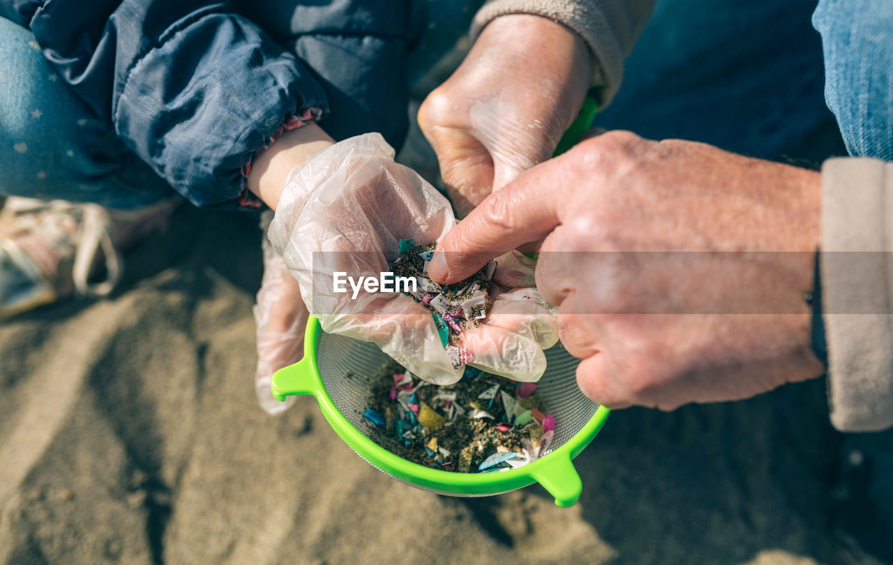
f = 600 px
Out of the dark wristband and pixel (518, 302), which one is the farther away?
Farther: pixel (518, 302)

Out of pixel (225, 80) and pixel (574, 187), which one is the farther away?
Farther: pixel (225, 80)

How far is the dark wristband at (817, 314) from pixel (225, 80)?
It's about 28.8 centimetres.

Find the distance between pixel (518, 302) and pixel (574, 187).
Roughly 8.1 centimetres in a straight line.

